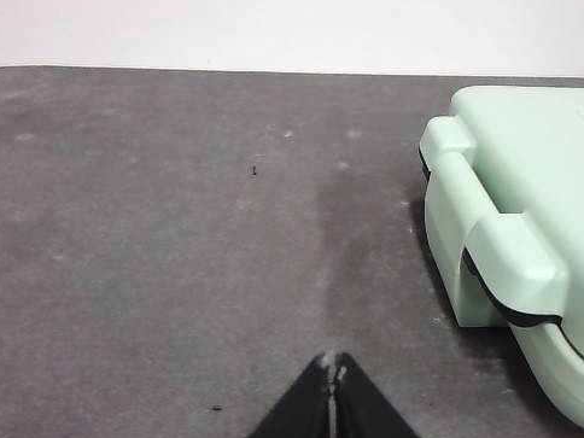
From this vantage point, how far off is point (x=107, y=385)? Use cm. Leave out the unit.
27
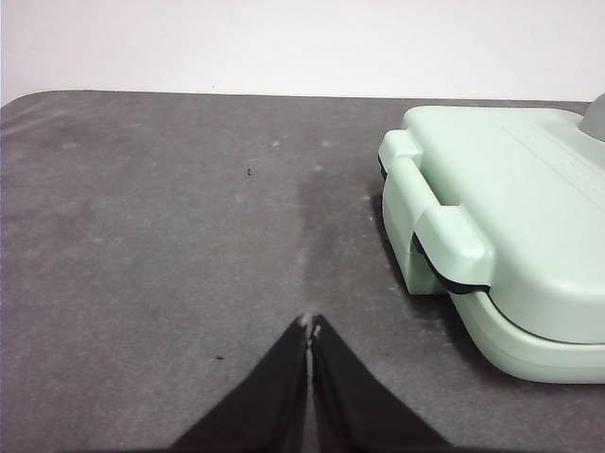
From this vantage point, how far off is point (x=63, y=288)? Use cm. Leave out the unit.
30
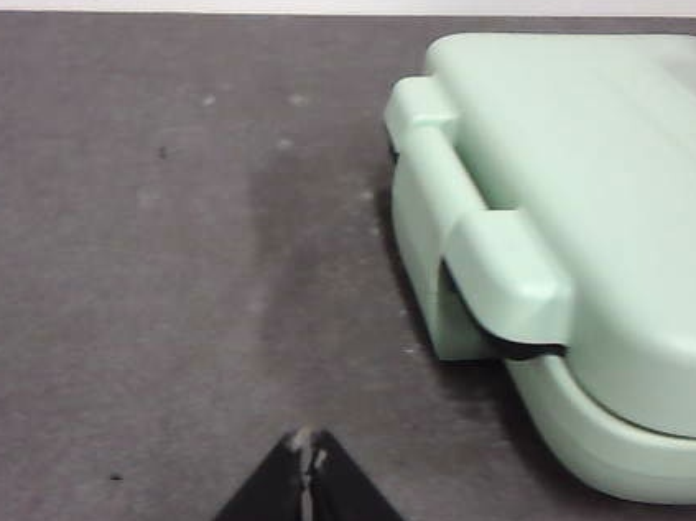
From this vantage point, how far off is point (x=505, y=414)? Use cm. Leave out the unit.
29
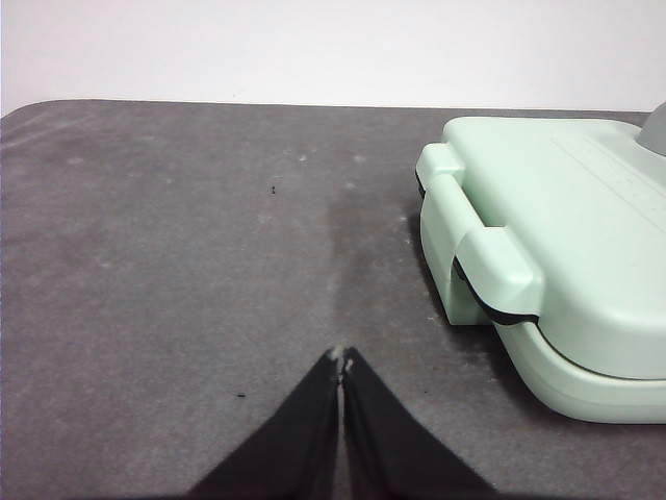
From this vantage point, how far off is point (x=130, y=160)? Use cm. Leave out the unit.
50
